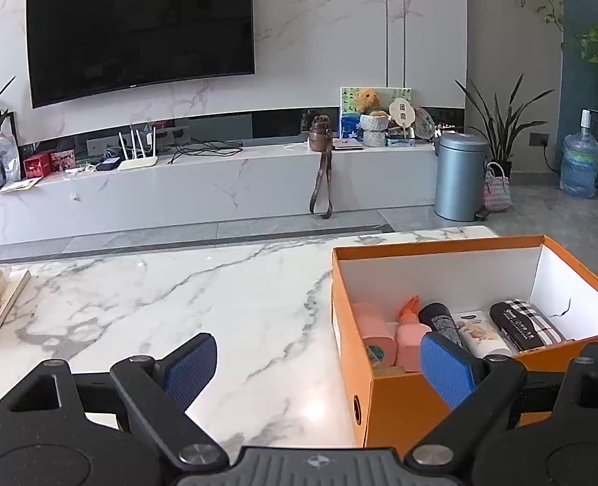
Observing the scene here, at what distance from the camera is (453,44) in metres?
1.95

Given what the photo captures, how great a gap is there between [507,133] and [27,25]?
2759mm

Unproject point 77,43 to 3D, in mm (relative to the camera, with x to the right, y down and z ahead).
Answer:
(-1153, -1020, 1622)

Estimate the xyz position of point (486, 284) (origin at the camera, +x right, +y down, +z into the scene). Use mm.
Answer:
(253, 56, 494)

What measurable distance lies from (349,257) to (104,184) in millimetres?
1722

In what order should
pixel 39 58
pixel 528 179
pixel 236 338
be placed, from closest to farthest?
pixel 236 338 → pixel 39 58 → pixel 528 179

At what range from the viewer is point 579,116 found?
218.5 cm

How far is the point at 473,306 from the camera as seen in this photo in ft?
1.67

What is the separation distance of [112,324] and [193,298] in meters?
0.13

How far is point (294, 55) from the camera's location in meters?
1.90

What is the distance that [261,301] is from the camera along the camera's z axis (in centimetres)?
57.9

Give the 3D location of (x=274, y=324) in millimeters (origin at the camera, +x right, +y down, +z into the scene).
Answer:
(-34, 110, 527)

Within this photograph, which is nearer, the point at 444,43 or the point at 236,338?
the point at 236,338

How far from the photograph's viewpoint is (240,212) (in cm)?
196.6

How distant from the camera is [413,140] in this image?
2036 millimetres

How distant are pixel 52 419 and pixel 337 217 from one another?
192.2 cm

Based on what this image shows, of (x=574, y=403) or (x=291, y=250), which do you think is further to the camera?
(x=291, y=250)

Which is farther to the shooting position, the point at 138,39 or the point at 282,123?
the point at 282,123

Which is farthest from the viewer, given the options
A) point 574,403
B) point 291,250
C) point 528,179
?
point 528,179

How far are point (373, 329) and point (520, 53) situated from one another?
2.42 meters

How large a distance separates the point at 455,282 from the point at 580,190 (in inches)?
95.13

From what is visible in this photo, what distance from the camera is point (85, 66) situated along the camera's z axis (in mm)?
1685

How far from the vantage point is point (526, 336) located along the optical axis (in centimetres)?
42.7
